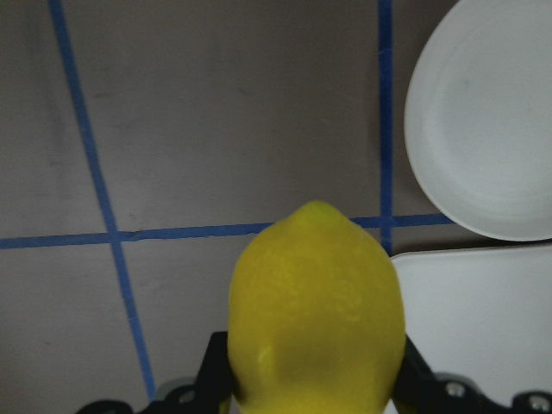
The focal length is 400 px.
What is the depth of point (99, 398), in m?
0.422
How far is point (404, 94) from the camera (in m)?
0.304
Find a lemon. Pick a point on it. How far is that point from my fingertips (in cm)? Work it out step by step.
Where the fingertips would meet: pixel (307, 351), depth ≈ 16.0 cm
Lemon: pixel (316, 336), depth ≈ 12.5 cm
Ahead = object depth − fingertip depth = 12.5 − 16.0 = -3.5 cm
Right of the fingertips ≈ 0.0 cm
Down from the fingertips ≈ -1.7 cm
Straight-line distance = √(ahead² + right² + down²) = √((-3.5)² + 0.0² + (-1.7)²) = 3.9 cm
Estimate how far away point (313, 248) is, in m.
0.133
